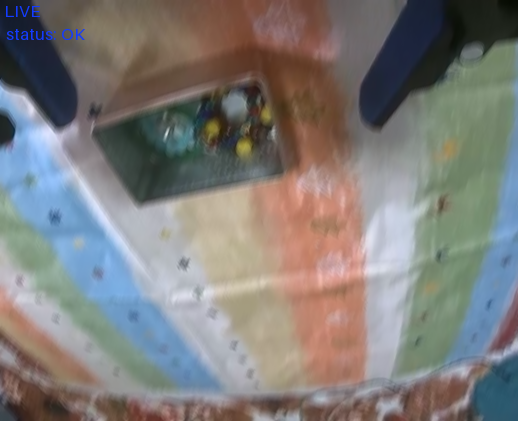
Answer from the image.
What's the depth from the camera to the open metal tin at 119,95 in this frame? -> 27.4 cm
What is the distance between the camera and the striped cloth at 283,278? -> 46.6 cm
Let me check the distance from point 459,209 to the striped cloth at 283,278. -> 24.8 cm
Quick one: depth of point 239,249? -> 43.5 cm
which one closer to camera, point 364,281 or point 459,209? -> Point 459,209
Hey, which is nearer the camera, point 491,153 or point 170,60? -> Point 170,60
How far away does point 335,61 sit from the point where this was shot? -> 26.7 cm
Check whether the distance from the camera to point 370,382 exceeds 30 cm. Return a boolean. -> True
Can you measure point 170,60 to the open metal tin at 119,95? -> 5.4 cm
